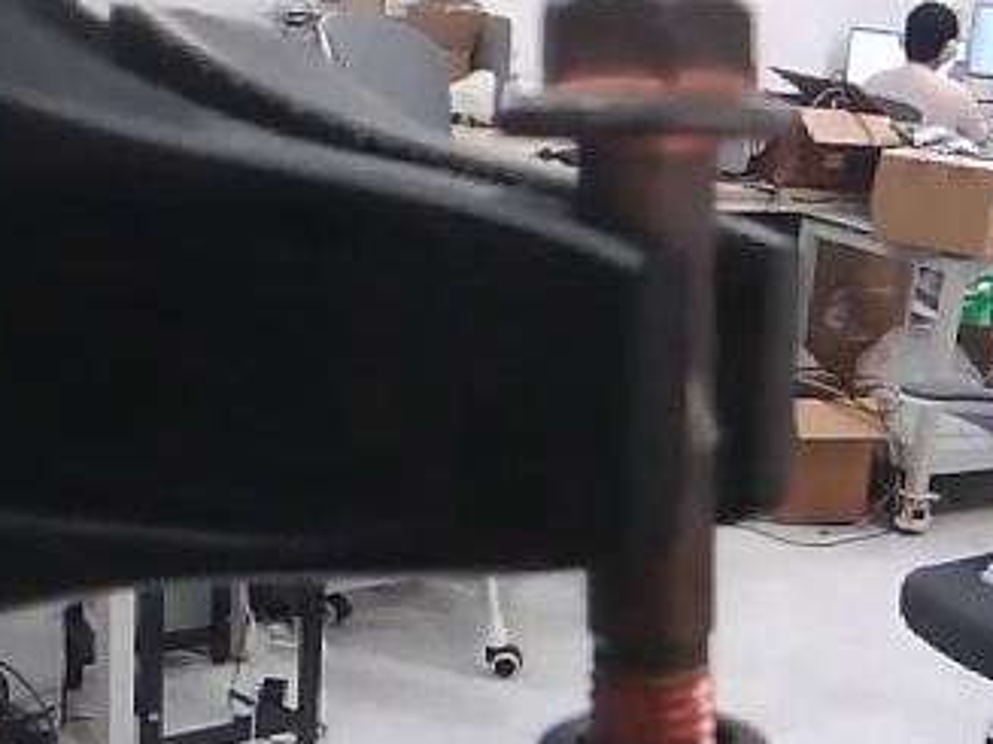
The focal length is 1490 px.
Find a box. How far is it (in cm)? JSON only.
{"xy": [952, 204], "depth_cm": 317.2}
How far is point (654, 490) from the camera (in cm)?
9.8
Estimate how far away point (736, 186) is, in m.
3.584
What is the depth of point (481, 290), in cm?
9.8
